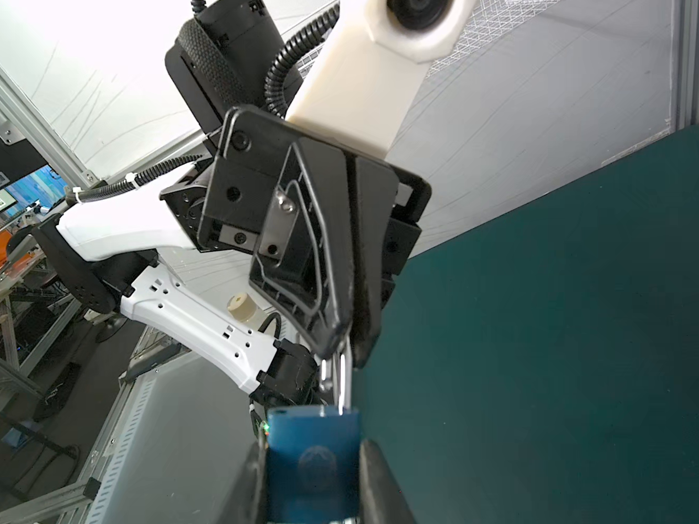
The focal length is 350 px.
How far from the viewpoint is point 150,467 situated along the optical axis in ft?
1.995

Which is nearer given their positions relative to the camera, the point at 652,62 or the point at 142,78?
the point at 142,78

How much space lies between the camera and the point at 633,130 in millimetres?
704

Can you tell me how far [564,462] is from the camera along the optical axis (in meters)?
0.392

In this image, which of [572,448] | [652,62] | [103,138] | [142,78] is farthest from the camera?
[652,62]

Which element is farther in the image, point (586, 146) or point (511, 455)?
point (586, 146)

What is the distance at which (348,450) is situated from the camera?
8.9 centimetres

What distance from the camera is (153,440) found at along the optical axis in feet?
2.151

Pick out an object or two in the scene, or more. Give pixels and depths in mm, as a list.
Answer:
- silver shackle [343,387]: 101 mm
- blue padlock [313,480]: 80 mm

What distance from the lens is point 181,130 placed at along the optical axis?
23.66 inches

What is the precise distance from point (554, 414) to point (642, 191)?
16.09 inches

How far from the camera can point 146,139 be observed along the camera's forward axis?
599 mm

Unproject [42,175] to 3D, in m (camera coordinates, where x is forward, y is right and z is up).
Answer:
(0.683, -0.649, 0.171)

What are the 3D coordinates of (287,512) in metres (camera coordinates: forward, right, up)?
(0.068, -0.012, -0.045)

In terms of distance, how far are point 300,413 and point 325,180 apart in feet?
0.239

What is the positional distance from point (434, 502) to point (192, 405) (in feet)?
1.618

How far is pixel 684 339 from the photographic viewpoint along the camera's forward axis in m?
0.436

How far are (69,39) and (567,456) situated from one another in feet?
2.792
